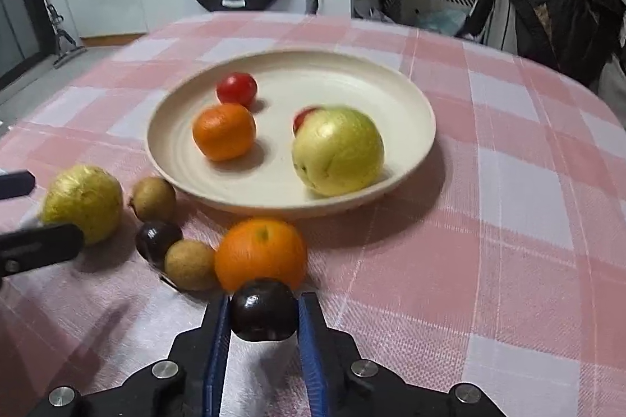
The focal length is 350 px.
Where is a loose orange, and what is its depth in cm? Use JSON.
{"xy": [260, 254], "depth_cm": 13.6}
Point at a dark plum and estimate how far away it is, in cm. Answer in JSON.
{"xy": [264, 310], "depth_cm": 11.2}
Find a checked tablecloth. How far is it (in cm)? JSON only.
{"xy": [526, 282], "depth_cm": 14.1}
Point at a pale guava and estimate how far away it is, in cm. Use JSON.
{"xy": [339, 150], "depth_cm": 15.8}
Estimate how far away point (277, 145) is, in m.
0.226
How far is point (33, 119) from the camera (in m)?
0.330
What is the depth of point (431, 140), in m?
0.176
